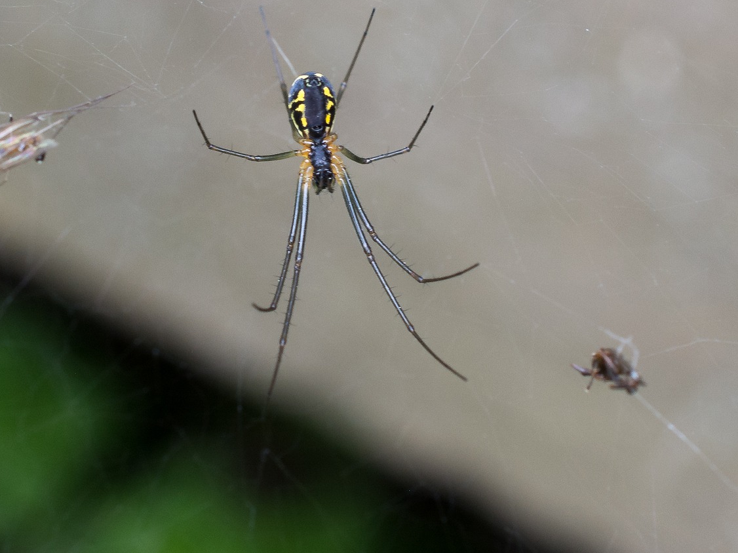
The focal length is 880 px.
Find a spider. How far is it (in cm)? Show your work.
Location: (324, 175)
Opposite edges: (260, 7), (462, 379)
Size in the image = sqrt((462 - 260)^2 + (379 - 7)^2) = 423 px
True size ≈ 4.4 cm
Distance = focal length * true size / size in the image = 880 * 4.4 / 423 = 9.2 cm
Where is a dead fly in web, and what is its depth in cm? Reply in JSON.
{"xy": [7, 148], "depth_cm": 7.6}
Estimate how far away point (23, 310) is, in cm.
11.1
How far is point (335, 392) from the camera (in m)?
0.11
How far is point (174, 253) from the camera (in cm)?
10.9
